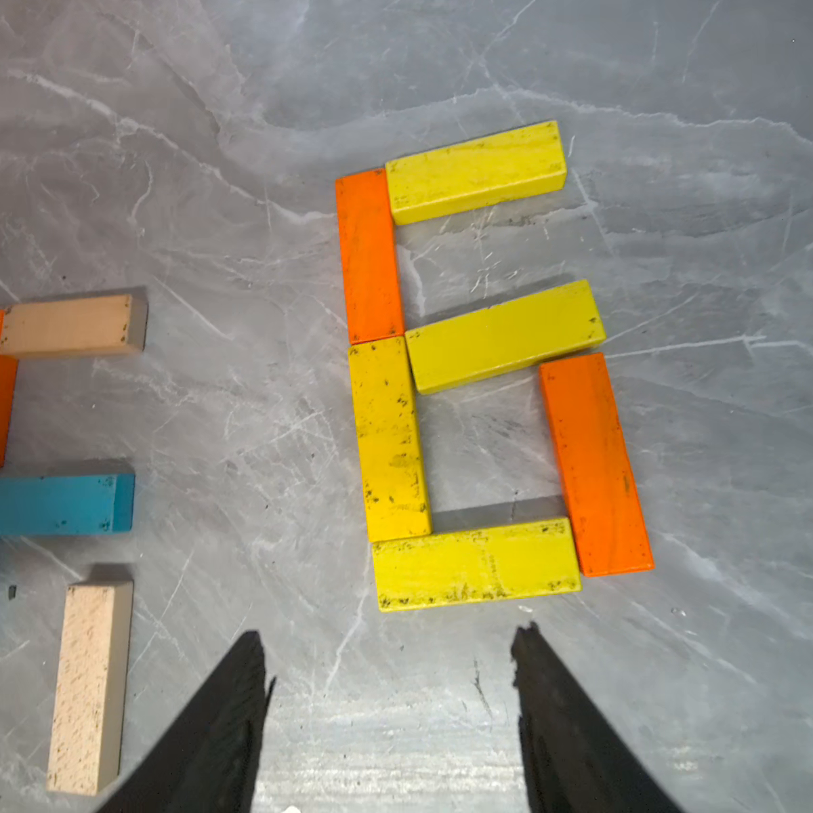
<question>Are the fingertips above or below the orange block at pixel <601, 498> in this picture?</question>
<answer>below</answer>
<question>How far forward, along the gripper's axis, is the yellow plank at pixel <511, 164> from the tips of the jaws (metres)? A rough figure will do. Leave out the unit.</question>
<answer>0.20</answer>
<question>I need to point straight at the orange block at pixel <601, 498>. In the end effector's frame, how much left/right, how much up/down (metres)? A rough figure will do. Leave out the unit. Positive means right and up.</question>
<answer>0.09, -0.04</answer>
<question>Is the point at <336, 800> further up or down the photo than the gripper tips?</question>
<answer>down</answer>
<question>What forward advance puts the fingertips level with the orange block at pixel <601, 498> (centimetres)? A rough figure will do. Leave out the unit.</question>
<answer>10</answer>
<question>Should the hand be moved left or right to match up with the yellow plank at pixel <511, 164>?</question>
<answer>right</answer>
